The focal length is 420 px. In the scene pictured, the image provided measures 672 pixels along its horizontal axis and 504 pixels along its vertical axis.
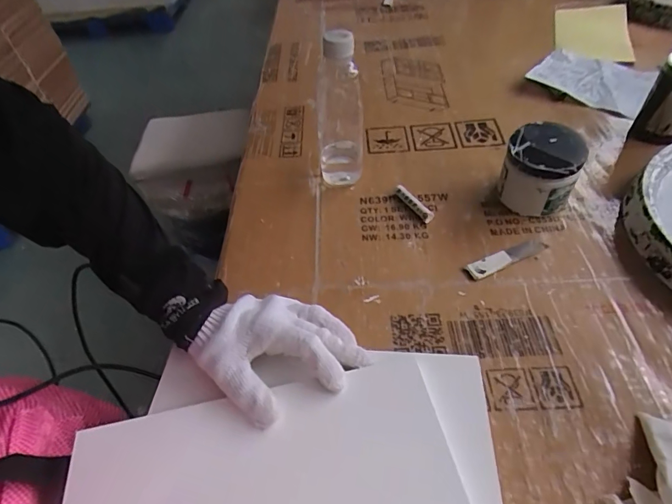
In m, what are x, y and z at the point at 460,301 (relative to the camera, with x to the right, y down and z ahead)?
(0.128, 0.051, 0.431)

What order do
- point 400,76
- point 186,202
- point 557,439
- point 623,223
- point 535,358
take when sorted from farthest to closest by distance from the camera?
point 186,202 → point 400,76 → point 623,223 → point 535,358 → point 557,439

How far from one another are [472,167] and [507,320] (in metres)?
0.206

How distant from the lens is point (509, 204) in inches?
19.51

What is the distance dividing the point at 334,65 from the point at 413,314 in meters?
0.266

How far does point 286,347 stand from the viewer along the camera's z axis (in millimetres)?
355

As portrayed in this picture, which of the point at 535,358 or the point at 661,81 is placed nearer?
the point at 535,358

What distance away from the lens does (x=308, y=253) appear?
0.472m

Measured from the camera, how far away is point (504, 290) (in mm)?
435

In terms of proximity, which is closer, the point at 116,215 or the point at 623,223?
the point at 116,215

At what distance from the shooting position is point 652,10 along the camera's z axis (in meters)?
0.702

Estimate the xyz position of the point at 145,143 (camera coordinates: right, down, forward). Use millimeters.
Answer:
(-451, -258, 990)

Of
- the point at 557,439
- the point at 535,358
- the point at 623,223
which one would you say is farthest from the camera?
the point at 623,223

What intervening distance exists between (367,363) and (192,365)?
6.14 inches

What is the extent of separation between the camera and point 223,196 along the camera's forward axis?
0.924 metres

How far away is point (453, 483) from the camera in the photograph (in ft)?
1.019

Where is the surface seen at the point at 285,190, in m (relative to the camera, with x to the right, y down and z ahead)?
(-0.065, -0.079, 0.537)

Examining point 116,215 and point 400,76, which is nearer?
point 116,215

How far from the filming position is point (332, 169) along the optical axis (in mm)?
538

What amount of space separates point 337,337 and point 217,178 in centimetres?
65.7

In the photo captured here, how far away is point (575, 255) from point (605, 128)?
26.0cm

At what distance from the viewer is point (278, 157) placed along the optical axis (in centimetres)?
57.7

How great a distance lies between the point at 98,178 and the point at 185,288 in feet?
0.376
